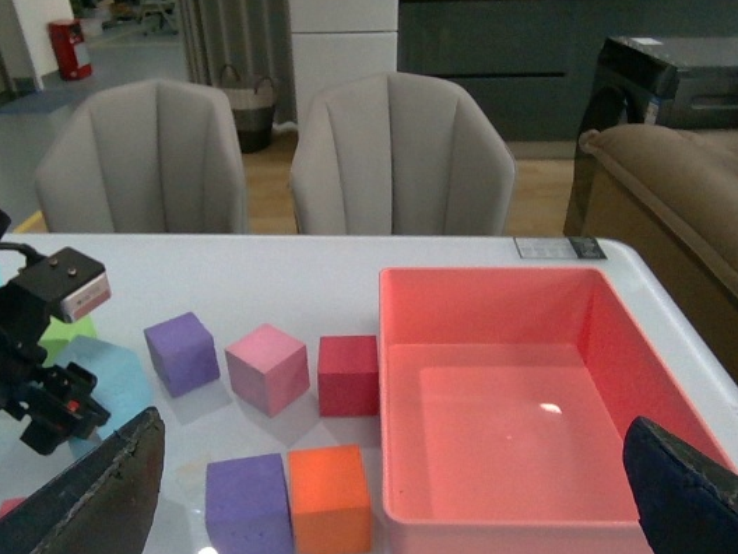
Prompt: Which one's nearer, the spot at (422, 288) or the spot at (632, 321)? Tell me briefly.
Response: That would be the spot at (632, 321).

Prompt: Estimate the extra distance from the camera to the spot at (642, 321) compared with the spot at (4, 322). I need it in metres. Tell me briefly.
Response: The gap is 0.373 m.

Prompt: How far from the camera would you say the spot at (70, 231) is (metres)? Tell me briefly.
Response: I'd say 1.193 m.

